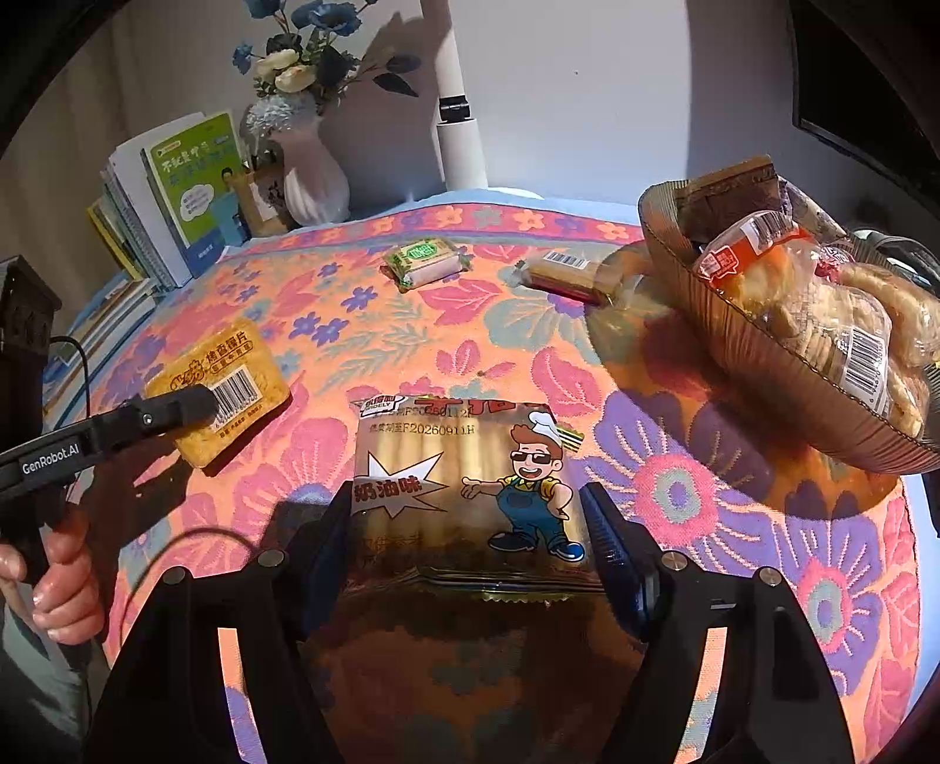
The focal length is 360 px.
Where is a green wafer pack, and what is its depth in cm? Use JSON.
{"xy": [425, 261], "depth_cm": 26.1}
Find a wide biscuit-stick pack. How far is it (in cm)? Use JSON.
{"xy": [463, 470], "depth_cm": 11.3}
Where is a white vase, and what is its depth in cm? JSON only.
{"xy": [311, 176], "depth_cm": 38.5}
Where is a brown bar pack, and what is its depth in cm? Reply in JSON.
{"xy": [563, 272], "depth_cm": 22.8}
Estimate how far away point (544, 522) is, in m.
0.10
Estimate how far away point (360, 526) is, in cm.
10.0
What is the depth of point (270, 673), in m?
0.04
